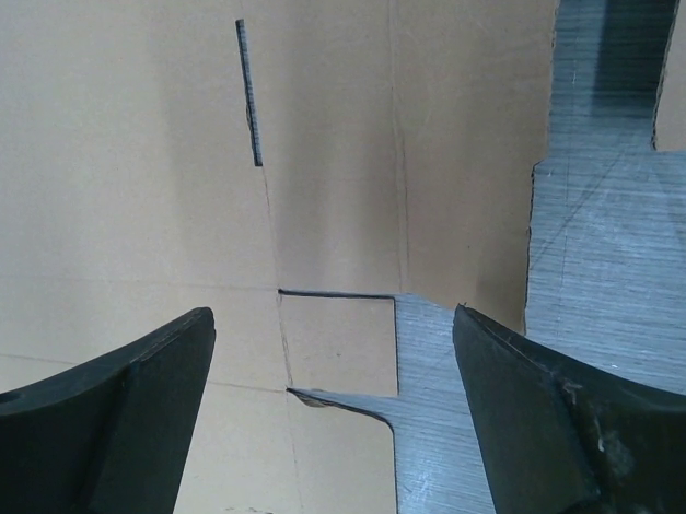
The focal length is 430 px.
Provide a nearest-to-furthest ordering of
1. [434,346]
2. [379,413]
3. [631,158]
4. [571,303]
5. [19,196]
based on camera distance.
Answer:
[631,158] < [571,303] < [434,346] < [379,413] < [19,196]

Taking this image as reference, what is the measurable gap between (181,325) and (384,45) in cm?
12.6

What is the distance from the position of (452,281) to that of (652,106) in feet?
0.308

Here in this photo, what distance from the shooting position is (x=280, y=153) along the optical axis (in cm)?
19.1

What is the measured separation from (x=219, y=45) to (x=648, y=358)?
221mm

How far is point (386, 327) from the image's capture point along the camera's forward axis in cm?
20.4

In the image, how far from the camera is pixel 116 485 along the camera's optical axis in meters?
0.084

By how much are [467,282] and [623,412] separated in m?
0.126

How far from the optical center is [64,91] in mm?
214

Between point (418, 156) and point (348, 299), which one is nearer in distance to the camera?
point (418, 156)

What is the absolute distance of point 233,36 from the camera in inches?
7.13

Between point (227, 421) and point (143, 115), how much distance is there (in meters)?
0.176

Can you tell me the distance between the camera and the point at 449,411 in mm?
208

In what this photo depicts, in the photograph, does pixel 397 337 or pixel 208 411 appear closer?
pixel 397 337

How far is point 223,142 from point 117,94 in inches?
2.39

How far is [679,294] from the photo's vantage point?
163 mm

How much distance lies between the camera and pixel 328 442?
0.236 metres

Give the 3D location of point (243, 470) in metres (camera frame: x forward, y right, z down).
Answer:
(0.263, -0.062, 0.133)

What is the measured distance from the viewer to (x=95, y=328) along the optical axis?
26.2cm

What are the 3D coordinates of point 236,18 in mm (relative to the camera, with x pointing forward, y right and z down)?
(178, -44, -100)

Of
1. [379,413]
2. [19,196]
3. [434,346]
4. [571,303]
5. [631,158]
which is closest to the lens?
[631,158]

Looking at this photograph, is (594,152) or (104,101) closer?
(594,152)

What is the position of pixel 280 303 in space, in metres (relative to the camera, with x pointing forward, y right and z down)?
(0.216, -0.031, 0.024)
